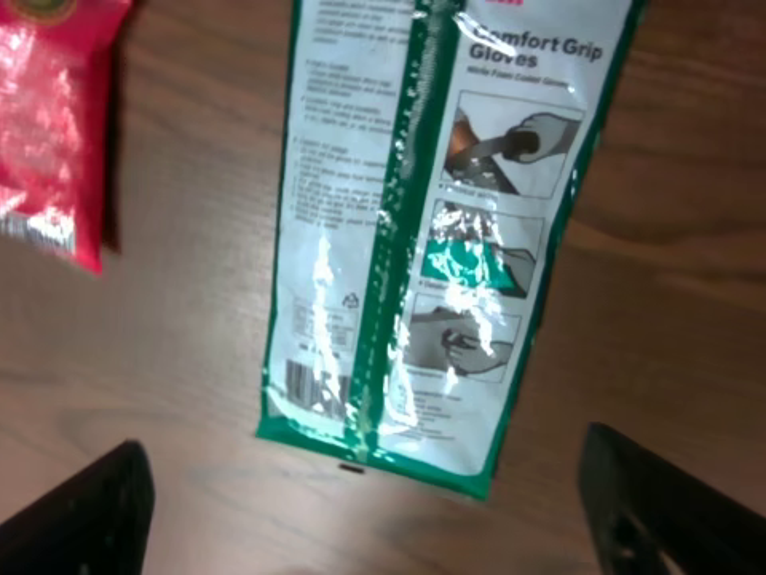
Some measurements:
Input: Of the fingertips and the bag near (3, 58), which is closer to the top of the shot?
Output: the bag near (3, 58)
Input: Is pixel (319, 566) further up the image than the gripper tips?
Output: no
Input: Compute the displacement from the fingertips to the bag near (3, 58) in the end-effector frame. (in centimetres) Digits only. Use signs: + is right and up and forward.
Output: -15.5, +6.8, +17.5
